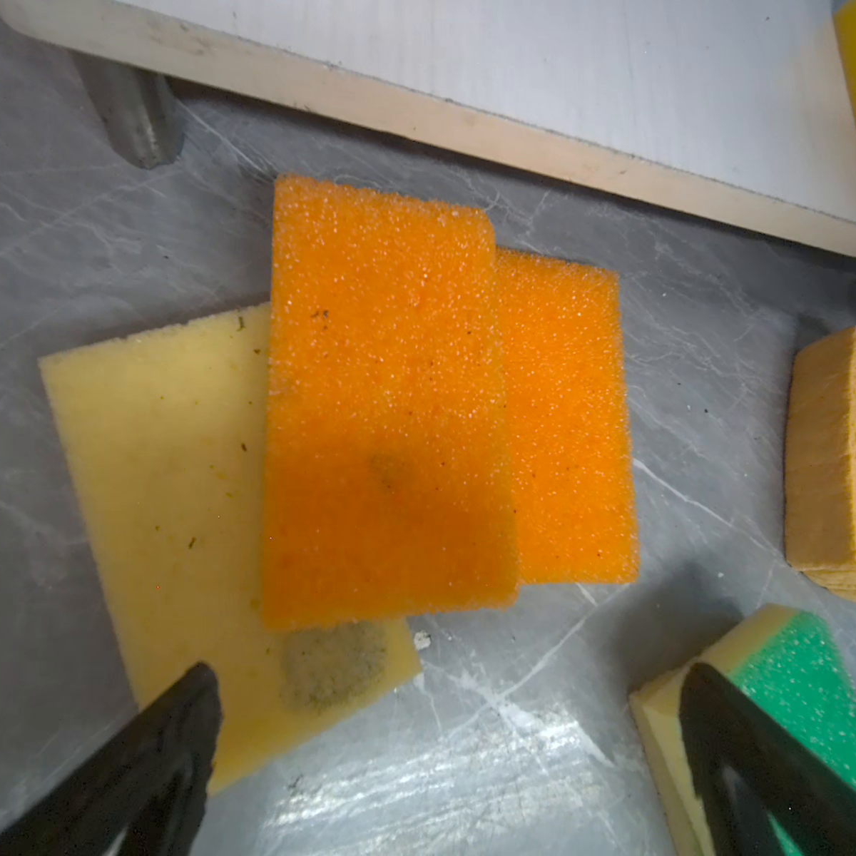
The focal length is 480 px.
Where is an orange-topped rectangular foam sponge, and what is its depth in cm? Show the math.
Position in the image: (391, 533)
Opposite edges: (389, 617), (397, 196)
Span in pixels = √((397 − 389)² + (617 − 196)²) = 421 px
Physical span ≈ 11.3 cm
Depth = focal length × physical span ÷ span in pixels = 480 × 11.3 ÷ 421 = 12.9 cm
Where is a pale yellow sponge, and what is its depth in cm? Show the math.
Position in the image: (158, 399)
Opposite edges: (130, 337), (304, 739)
Span in pixels = √((304 − 130)² + (739 − 337)²) = 438 px
Physical span ≈ 11.3 cm
Depth = focal length × physical span ÷ span in pixels = 480 × 11.3 ÷ 438 = 12.4 cm
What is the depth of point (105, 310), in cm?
15.3
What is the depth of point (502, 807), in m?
0.16
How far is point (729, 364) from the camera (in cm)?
23.7
